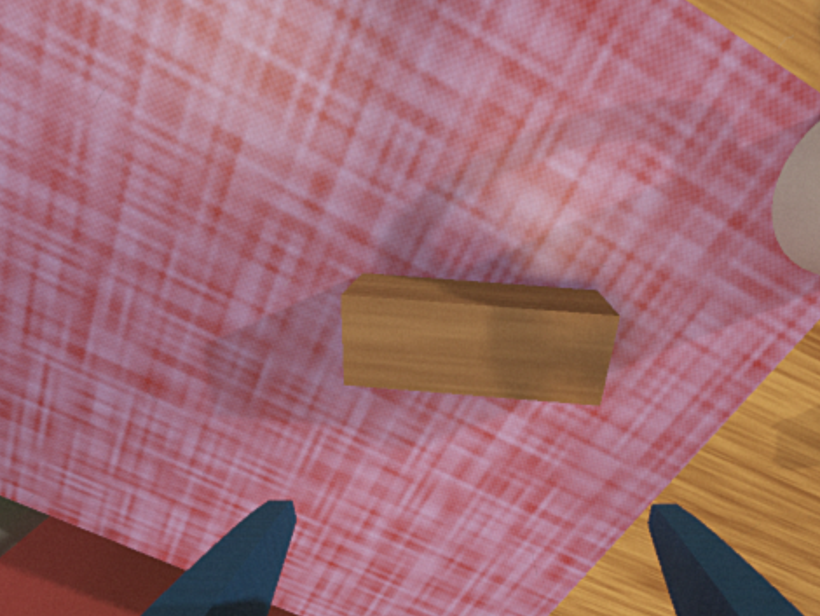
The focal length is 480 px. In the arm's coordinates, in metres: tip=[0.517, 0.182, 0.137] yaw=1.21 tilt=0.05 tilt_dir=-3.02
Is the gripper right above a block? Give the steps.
Block: pixel (477, 339)
Going straight down, the gripper lands at: (473, 378)
Error right in the picture ≈ 0.002 m
Error up in the picture ≈ 0.016 m
Picture right, in the arm's axes = (cos(yaw), sin(yaw)) = (cos(1.21), sin(1.21)) = (0.353, 0.936)
Picture up, in the arm's axes = (-sin(yaw), cos(yaw)) = (-0.936, 0.353)
Move = error right * picture right + error up * picture up = 0.002 * (0.353, 0.936) + 0.016 * (-0.936, 0.353) = (-0.014, 0.008) m
Goal = tip + move = (0.517, 0.182) + (-0.014, 0.008) = (0.503, 0.190) m
Distance to move = sqrt((-0.014)^2 + 0.008^2) = 0.016 m
Lined up (within 0.02 m)? 0.016 < 0.02, so yes
